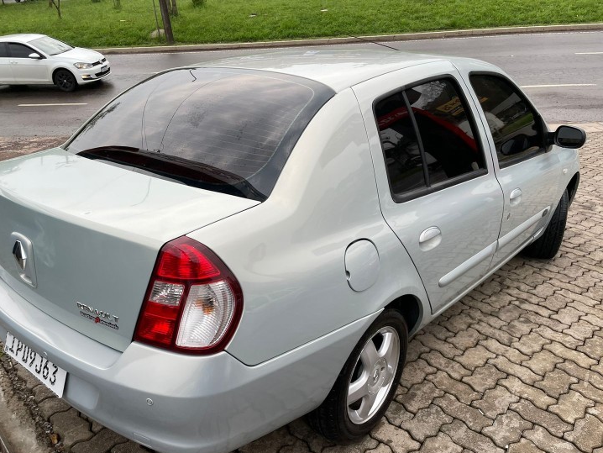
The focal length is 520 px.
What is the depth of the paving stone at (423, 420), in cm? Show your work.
Endpoints: (411, 436), (443, 411)
True size ≈ 20.2 cm
Size in pixels = √((443 − 411)² + (436 − 411)²) = 41 px
Distance = focal length × true size ÷ size in pixels = 520 × 20.2 ÷ 41 = 256.2 cm
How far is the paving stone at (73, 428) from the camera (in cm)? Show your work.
Endpoints: (56, 413), (71, 446)
True size ≈ 18.3 cm
Size in pixels = √((71 − 56)² + (446 − 413)²) = 36 px
Distance = focal length × true size ÷ size in pixels = 520 × 18.3 ÷ 36 = 264.3 cm
